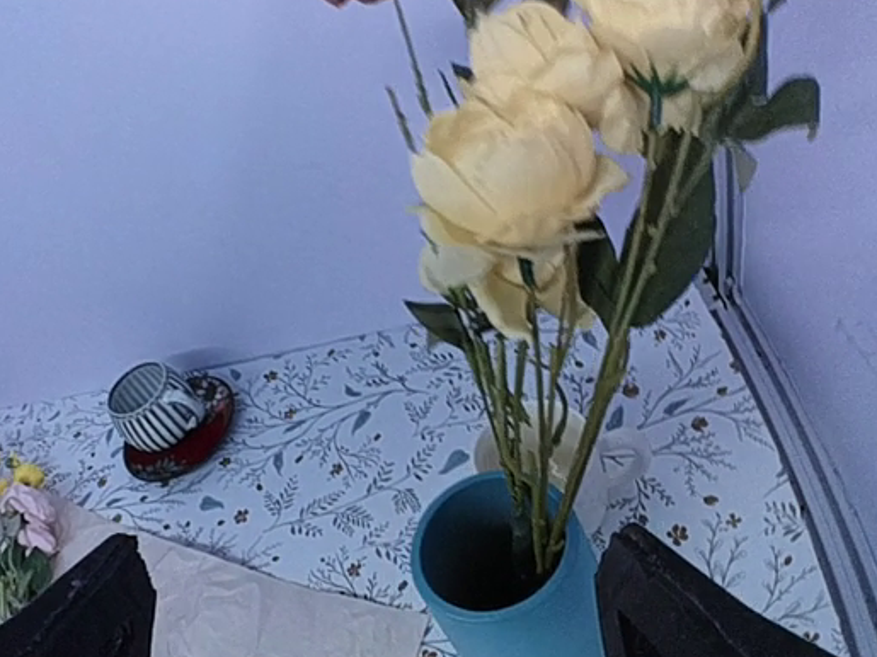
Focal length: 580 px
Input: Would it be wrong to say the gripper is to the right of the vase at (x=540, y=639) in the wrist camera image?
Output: yes
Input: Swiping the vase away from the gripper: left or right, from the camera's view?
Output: right
